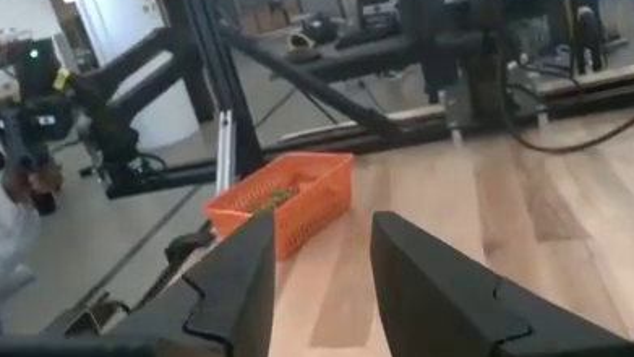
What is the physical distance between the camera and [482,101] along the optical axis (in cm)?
70.7

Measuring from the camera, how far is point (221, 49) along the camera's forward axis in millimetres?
745

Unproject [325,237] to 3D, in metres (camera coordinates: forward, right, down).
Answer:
(0.566, 0.007, 0.062)

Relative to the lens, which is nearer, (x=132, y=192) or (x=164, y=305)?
(x=164, y=305)

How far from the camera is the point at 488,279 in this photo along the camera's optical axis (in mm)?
78

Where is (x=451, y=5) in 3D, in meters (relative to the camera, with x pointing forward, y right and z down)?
(0.541, 0.137, -0.177)

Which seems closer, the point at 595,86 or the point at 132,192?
the point at 595,86

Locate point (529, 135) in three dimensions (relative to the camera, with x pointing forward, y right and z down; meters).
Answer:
(0.670, 0.261, -0.054)

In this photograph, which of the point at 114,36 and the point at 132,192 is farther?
the point at 114,36

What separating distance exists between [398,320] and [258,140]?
732 mm

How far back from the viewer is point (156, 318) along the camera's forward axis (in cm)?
6.3

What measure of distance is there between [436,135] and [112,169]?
53.2 cm

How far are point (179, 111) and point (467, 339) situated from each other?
166.85 inches

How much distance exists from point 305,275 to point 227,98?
14.04 inches

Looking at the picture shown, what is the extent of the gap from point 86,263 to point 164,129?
59.98 inches

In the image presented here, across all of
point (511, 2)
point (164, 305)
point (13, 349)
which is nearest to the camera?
point (13, 349)

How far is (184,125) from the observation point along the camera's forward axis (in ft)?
13.59

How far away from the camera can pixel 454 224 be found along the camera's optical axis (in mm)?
522

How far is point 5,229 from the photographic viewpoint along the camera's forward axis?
23.27 inches

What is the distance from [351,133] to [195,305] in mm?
742

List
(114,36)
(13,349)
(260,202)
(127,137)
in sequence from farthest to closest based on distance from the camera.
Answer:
(114,36), (127,137), (260,202), (13,349)

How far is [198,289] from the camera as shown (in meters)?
0.07

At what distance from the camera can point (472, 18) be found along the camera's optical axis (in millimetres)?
527
